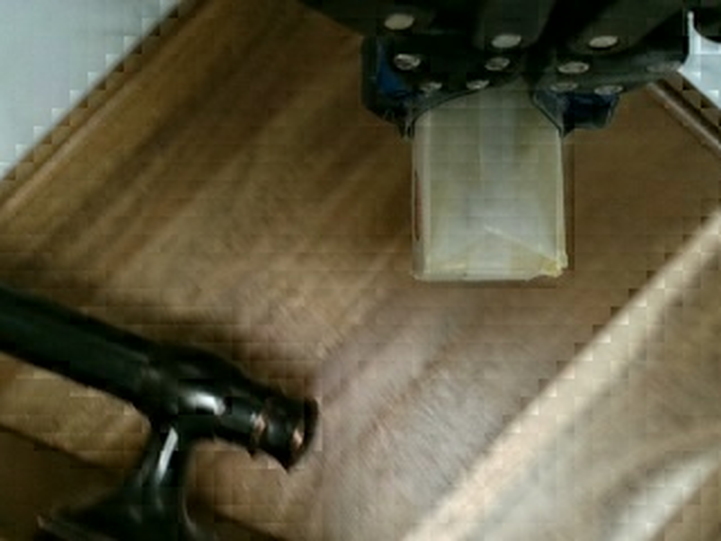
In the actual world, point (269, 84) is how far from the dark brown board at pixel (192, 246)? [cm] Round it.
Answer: Roughly 8 cm in a straight line.
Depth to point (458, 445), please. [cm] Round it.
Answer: Approximately 28 cm.
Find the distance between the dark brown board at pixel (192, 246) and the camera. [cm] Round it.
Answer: Estimated at 30 cm.
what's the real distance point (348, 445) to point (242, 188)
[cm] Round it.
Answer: I'd say 12 cm.
